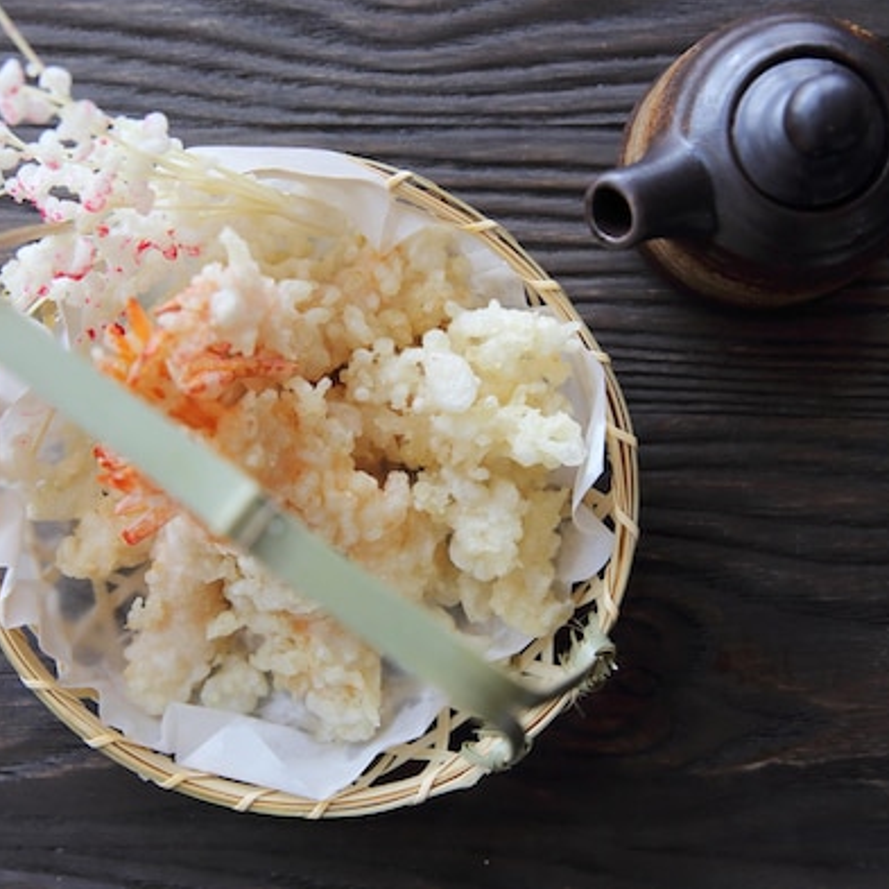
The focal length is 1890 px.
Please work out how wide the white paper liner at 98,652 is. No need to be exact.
186 millimeters
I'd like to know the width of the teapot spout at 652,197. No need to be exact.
21 millimeters
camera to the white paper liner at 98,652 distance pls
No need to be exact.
574 millimeters
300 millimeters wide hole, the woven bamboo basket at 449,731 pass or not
yes
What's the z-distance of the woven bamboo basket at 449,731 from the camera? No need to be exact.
574 millimeters
